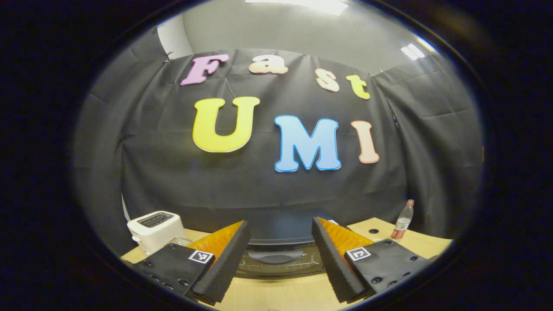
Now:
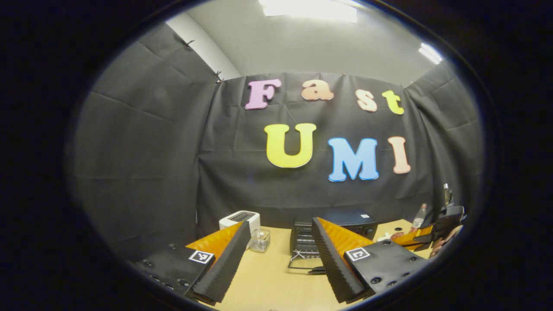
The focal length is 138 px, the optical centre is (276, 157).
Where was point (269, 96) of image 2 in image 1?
[211, 70]
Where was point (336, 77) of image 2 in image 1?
[295, 56]
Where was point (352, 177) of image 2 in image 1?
[307, 166]
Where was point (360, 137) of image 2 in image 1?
[318, 117]
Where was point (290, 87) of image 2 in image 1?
[238, 62]
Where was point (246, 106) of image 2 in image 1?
[182, 82]
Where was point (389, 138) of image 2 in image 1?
[353, 121]
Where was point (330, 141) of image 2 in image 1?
[277, 120]
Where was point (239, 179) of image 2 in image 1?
[161, 170]
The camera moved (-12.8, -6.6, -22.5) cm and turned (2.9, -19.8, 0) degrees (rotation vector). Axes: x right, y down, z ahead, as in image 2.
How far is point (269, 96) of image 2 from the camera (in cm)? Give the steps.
In image 1: (211, 70)
Lens distortion: too large to triangulate
Estimated depth ~ 110.1 cm
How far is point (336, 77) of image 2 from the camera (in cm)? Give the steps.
In image 1: (295, 56)
Lens distortion: too large to triangulate
Estimated depth ~ 105.1 cm
